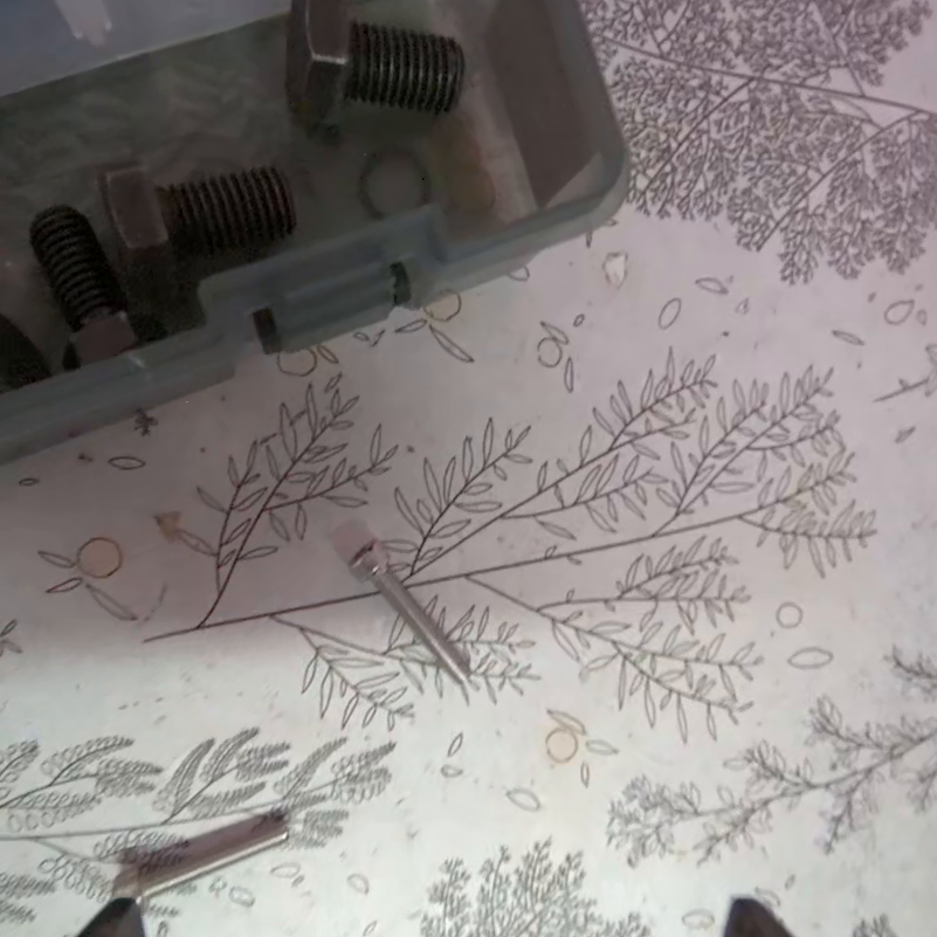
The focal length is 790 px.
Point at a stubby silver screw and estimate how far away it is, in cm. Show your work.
Pixel: (201, 852)
Endpoints: (117, 879), (291, 829)
Apparent size = √((291 − 117)² + (879 − 829)²) = 181 px
Physical size ≈ 3.5 cm
Depth = focal length × physical size / apparent size = 790 × 3.5 / 181 = 15.3 cm
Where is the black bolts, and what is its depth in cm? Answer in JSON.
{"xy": [377, 68], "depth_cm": 15.6}
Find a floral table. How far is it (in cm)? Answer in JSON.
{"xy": [927, 483], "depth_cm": 19.2}
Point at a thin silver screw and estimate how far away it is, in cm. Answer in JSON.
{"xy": [432, 634], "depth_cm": 17.0}
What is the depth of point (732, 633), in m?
0.184
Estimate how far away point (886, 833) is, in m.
0.191
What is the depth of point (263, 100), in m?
0.163
